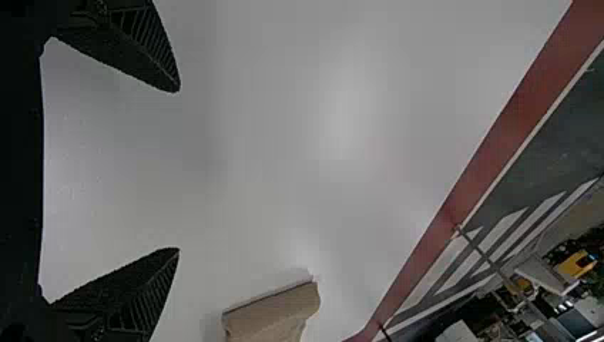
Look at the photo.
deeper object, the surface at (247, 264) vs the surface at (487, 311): the surface at (487, 311)
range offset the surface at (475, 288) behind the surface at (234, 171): 649.7 centimeters
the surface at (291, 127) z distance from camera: 30.1 centimeters
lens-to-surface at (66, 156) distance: 22.5 centimeters
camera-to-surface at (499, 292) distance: 746.8 centimeters
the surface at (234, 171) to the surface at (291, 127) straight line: 7.2 centimeters
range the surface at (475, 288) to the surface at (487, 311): 166.2 centimeters
